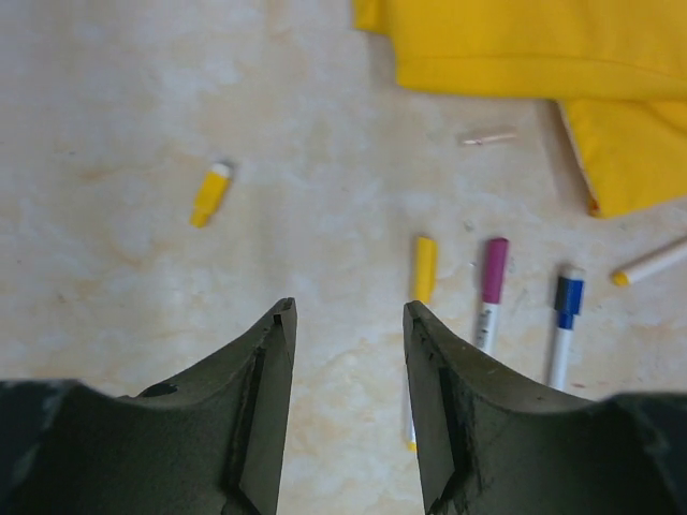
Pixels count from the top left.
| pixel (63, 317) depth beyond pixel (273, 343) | 16.1 cm |
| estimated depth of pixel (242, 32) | 25.3 cm |
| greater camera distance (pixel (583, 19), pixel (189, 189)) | Pixel (189, 189) |
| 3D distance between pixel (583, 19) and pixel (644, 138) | 7.5 cm |
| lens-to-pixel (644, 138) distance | 23.6 cm |
